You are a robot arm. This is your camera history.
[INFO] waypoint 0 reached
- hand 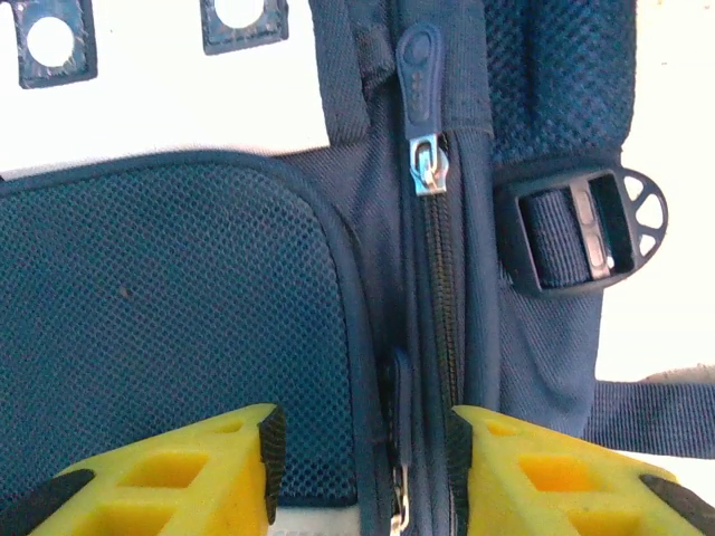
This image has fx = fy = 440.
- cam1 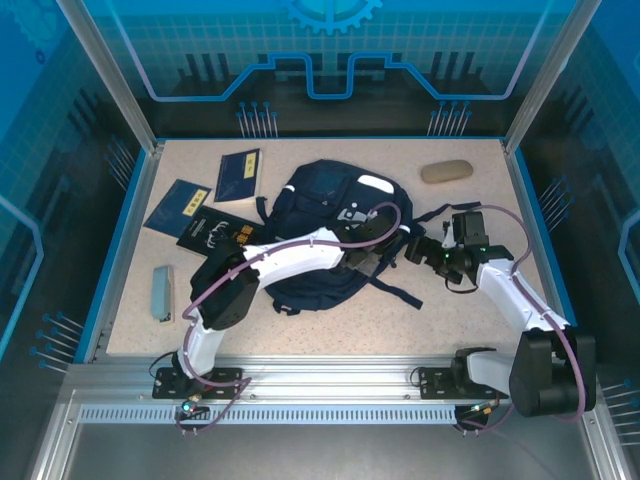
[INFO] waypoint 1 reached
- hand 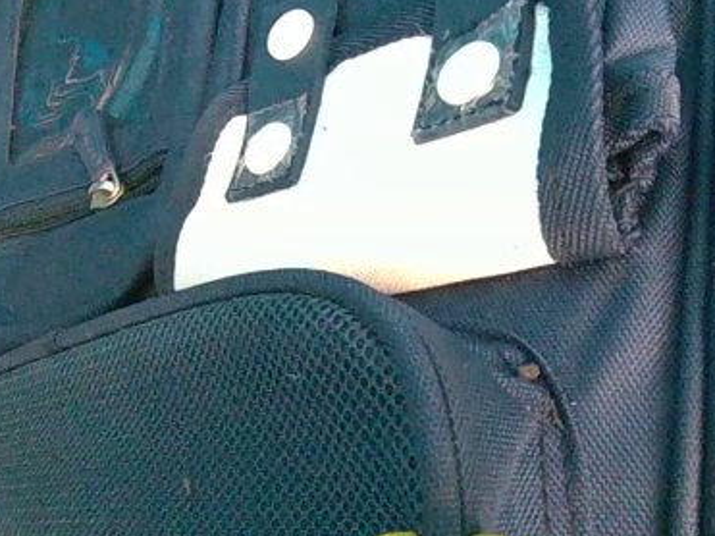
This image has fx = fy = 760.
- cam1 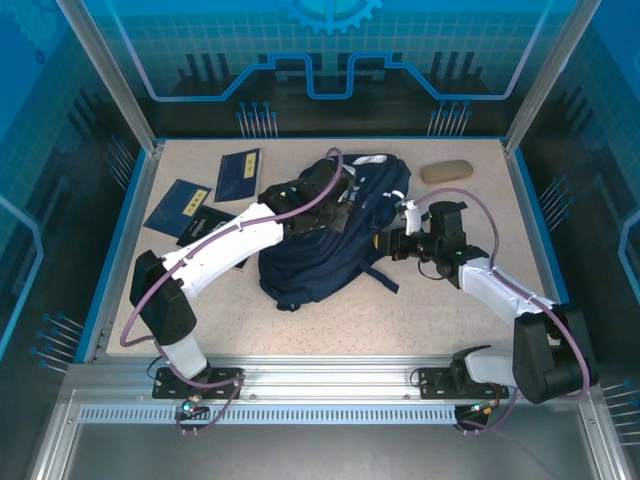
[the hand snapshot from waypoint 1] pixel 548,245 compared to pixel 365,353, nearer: pixel 365,353
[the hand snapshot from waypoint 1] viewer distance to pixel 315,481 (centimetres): 11.6
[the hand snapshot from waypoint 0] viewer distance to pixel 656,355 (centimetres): 14.6
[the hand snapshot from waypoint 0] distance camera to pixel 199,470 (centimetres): 7.2
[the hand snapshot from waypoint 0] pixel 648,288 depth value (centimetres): 14.6
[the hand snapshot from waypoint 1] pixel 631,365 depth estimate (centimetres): 12.3
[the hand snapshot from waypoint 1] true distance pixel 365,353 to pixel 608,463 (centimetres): 4.4
